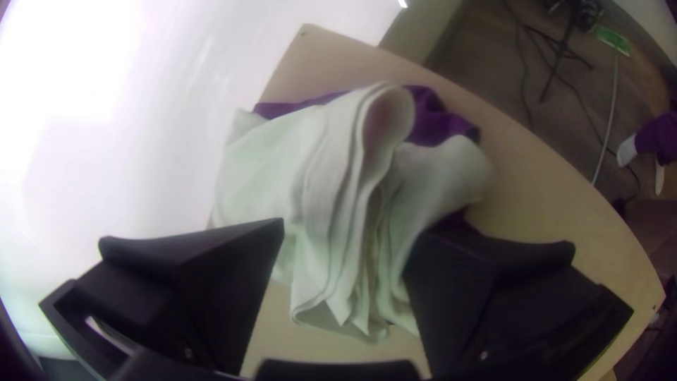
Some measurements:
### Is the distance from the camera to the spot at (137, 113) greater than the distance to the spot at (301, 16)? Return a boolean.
false

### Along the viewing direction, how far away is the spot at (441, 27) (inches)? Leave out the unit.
37.3

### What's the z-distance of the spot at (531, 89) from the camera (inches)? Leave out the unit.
32.6

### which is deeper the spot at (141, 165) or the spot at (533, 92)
spot at (533, 92)

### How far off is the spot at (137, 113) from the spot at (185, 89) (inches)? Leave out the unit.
4.7

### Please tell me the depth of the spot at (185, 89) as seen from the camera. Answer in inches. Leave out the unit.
16.0

